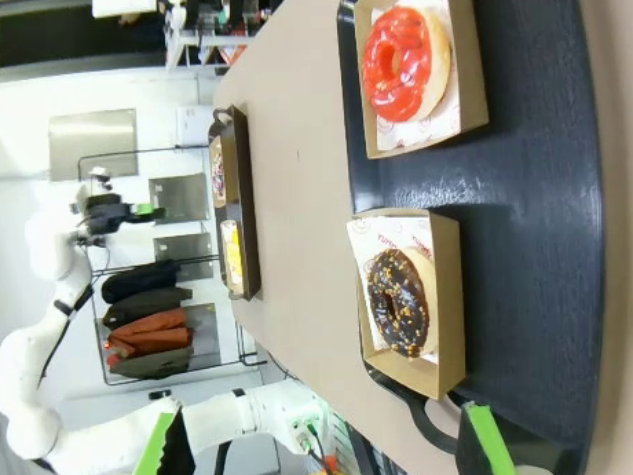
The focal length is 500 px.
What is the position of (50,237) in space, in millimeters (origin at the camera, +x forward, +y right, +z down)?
(1006, -593, -9)

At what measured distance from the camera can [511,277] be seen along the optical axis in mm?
323

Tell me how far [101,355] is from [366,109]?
4.361 metres

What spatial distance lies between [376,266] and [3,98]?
4.639 m

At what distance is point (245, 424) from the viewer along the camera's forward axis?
107.4 cm

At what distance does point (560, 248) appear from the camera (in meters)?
0.280

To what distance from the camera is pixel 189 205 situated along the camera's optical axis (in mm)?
4437

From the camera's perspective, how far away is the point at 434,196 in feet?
1.309

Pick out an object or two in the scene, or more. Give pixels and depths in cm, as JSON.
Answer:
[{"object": "red donut", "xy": [398, 61], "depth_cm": 35.5}, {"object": "chocolate donut", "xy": [398, 302], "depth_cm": 40.9}]

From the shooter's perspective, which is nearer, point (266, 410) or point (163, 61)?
point (266, 410)

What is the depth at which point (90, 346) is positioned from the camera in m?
4.093

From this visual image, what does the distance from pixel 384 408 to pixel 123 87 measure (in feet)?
14.511

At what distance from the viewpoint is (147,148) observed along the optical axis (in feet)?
14.206

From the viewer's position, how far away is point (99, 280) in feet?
13.501

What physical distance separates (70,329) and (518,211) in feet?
14.625

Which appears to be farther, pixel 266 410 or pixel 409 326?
pixel 266 410

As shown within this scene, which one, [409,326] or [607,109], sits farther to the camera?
[409,326]

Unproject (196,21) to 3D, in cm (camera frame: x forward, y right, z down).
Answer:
(294.9, -76.3, -139.9)
